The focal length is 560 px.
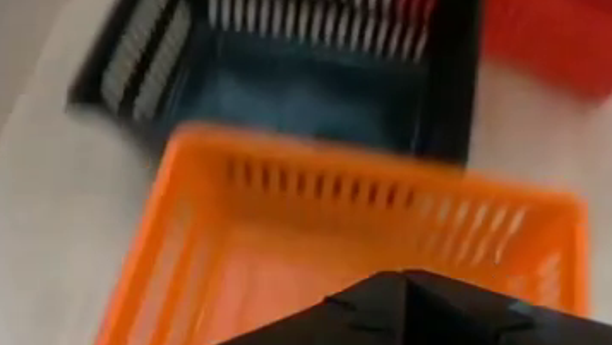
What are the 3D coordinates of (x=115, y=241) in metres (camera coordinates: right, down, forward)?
(-0.080, 0.030, 0.241)

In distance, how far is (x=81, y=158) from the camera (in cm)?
25.9

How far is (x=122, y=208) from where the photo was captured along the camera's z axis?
248mm

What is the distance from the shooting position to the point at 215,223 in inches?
9.58

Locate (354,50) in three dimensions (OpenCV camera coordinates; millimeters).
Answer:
(25, -62, 287)

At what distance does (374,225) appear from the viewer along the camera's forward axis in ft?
0.759

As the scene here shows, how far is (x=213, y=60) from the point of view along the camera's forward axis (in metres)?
0.286

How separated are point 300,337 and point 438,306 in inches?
0.98

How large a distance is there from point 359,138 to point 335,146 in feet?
0.041

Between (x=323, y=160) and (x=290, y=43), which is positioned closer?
(x=323, y=160)

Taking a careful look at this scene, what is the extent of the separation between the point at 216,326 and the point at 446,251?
0.101 m

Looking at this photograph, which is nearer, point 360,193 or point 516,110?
point 360,193

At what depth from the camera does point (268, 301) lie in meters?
0.231

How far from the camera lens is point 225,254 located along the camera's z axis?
241 millimetres

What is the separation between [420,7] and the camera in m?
0.264

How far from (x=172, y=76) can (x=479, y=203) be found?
158 millimetres

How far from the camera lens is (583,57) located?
264 mm

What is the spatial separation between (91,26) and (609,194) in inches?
10.65

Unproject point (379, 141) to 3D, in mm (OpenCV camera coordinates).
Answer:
(36, -14, 266)

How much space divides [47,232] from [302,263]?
0.358ft

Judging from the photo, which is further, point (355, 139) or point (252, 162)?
point (355, 139)
